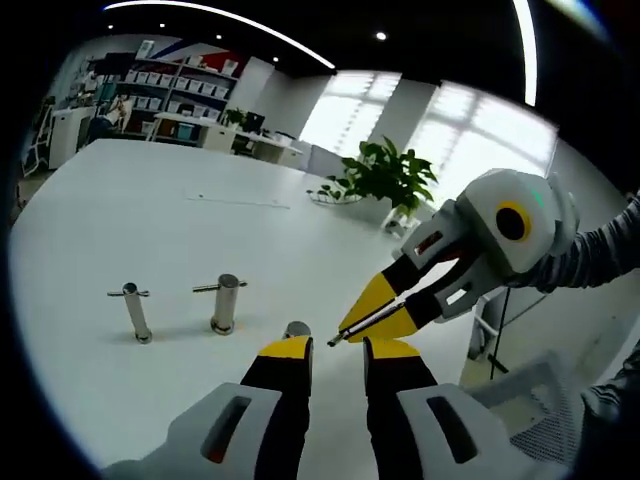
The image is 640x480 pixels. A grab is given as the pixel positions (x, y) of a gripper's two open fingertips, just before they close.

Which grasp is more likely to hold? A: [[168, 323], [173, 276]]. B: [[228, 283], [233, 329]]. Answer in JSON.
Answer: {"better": "B", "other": "misses"}

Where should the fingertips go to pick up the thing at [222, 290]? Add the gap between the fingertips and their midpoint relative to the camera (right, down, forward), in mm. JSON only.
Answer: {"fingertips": [[188, 308], [240, 303]], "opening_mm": 53, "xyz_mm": [-108, 55, 167]}

